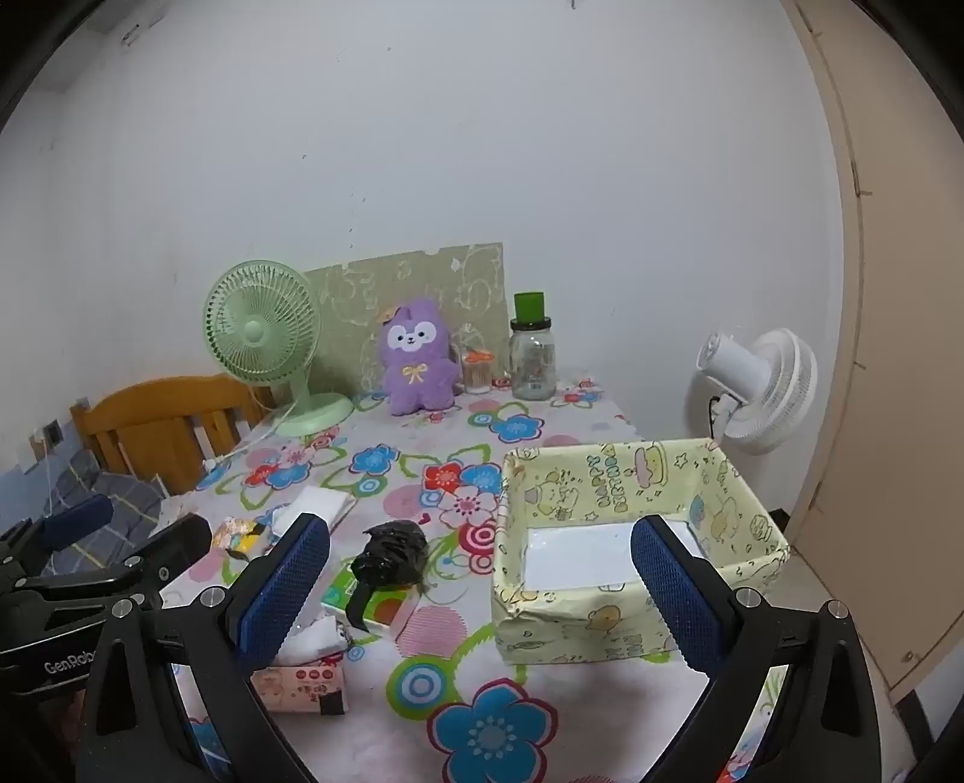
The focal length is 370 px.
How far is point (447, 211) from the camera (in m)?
0.66
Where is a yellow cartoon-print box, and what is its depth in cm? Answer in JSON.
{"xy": [681, 479], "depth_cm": 31.0}
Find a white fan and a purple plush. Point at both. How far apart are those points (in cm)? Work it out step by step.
White fan: pixel (768, 384), depth ≈ 59.6 cm
Purple plush: pixel (420, 371), depth ≈ 64.9 cm
Offset in the image plane ≈ 70.2 cm
Depth offset = 64.9 - 59.6 = 5.3 cm
Total distance = √(offset in the image plane² + depth offset²) = √(70.2² + 5.3²) = 70.4 cm
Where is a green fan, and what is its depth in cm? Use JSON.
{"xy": [262, 311], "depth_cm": 50.1}
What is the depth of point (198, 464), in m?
0.82
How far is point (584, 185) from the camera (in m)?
0.64
